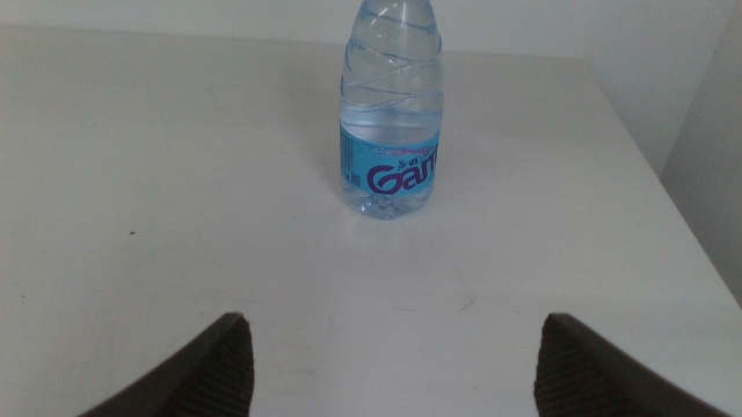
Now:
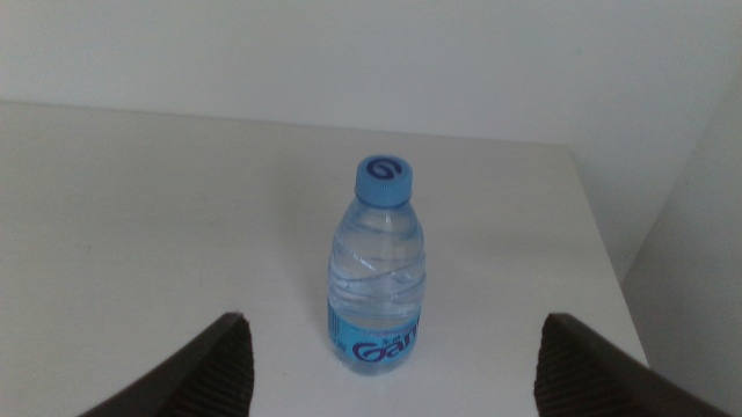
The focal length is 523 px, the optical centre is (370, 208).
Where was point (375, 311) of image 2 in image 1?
[390, 121]
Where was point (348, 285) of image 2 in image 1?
[361, 87]
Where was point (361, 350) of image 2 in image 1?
[376, 177]
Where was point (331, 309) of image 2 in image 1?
[343, 135]
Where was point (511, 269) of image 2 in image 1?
[530, 144]
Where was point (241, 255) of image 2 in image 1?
[250, 132]
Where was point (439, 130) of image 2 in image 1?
[451, 45]
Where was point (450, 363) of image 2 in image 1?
[469, 212]
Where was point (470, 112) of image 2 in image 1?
[481, 23]
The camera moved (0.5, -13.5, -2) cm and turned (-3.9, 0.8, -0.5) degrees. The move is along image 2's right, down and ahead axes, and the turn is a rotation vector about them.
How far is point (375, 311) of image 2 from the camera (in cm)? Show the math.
Match in image 1: (390, 121)
Lens distortion: small
Corrected for the turn = (390, 121) rotated by (3.9, -0.8, 0.5) degrees = (384, 84)
Shift in y = 84 - 311 = -227 px
Pixels from centre = 84 - 208 = -124 px
Depth = (focal length * move down - pixels from centre * move ahead) / shift = (523 * (-13.5) - (-124) * (-2)) / (-227) = (-7060.5 - 248) / (-227) = -7308.5 / (-227) = 32.2 cm
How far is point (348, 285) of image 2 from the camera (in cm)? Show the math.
Match in image 1: (361, 87)
Lens distortion: small
Corrected for the turn = (361, 87) rotated by (3.9, -0.8, 0.5) degrees = (355, 49)
Shift in y = 49 - 285 = -236 px
Pixels from centre = 49 - 208 = -159 px
Depth = (focal length * move down - pixels from centre * move ahead) / shift = (523 * (-13.5) - (-159) * (-2)) / (-236) = (-7060.5 - 318) / (-236) = -7378.5 / (-236) = 31.3 cm
